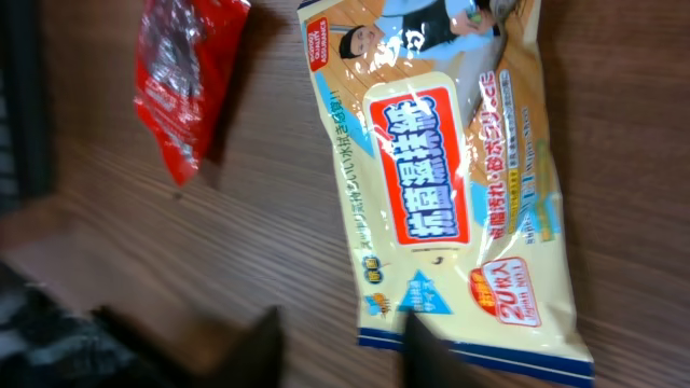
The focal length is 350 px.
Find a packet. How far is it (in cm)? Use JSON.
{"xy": [425, 65], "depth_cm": 16.7}
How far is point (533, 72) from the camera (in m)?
0.163
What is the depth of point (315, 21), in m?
0.202
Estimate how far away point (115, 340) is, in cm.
42.5
